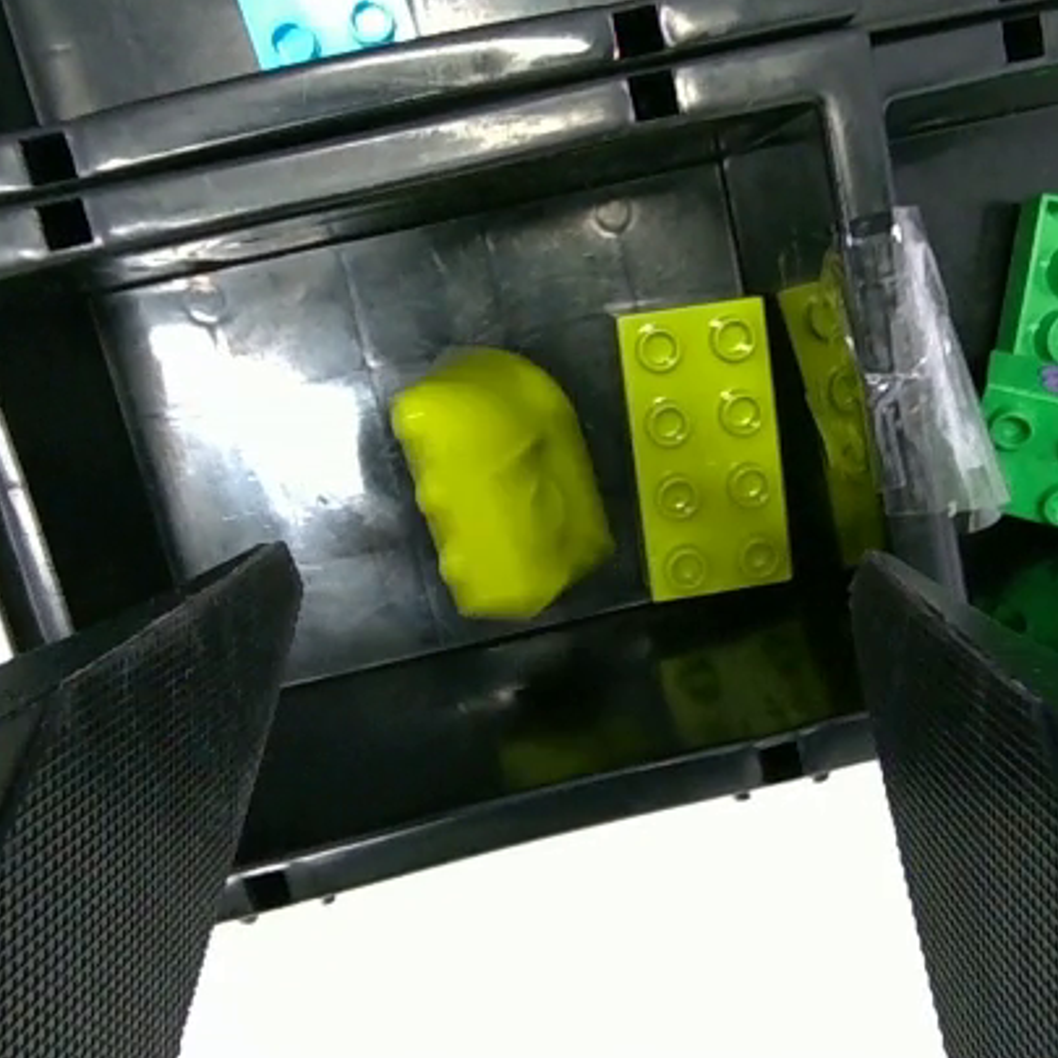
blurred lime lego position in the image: (497, 479)
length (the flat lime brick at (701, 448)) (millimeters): 63
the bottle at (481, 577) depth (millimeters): Not in view.
